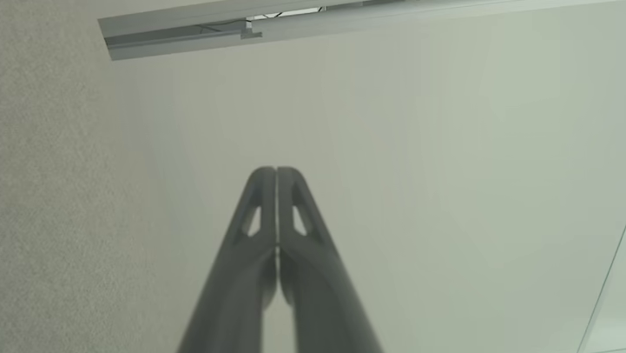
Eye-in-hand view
| the spot at x=94, y=339 depth from viewpoint | 0.261 metres |
| closer to camera (the spot at x=420, y=16 vs the spot at x=100, y=189) | The spot at x=100, y=189 |
| spatial distance the spot at x=66, y=73 to the spot at x=321, y=42 | 0.495 metres |
